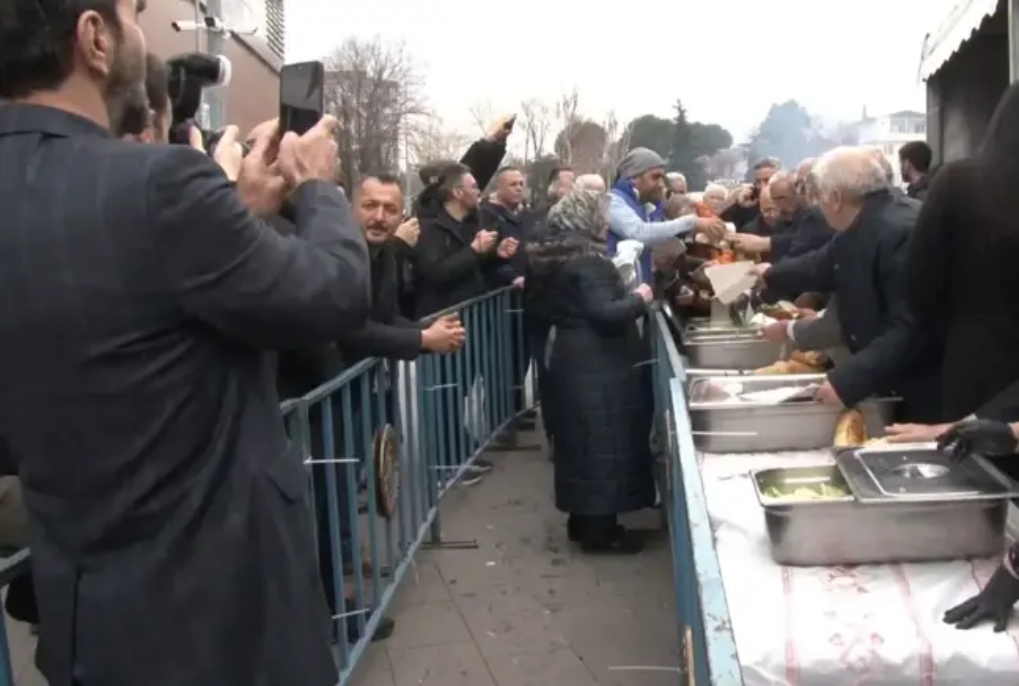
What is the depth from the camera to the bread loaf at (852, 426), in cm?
329.7
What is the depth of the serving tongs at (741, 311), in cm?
559.4
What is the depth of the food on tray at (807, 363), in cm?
415.6
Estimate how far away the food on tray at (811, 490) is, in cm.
258.0
